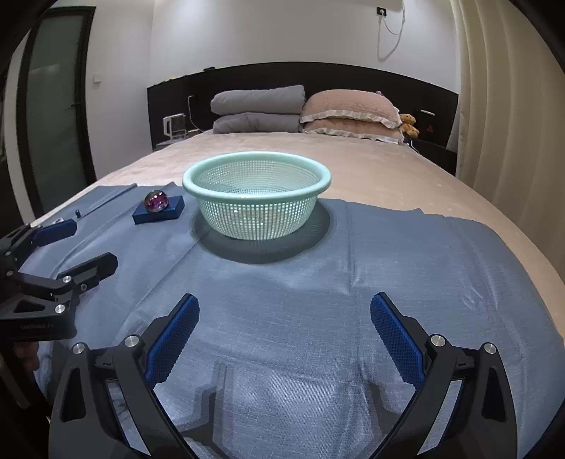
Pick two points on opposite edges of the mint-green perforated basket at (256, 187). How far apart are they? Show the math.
Physical size ≈ 13.6 cm
Edge pixels: (194, 195), (317, 195)
Apparent size = 317 - 194 = 123 px
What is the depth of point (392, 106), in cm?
112.6
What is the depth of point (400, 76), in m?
1.17
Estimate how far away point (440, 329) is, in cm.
15.2
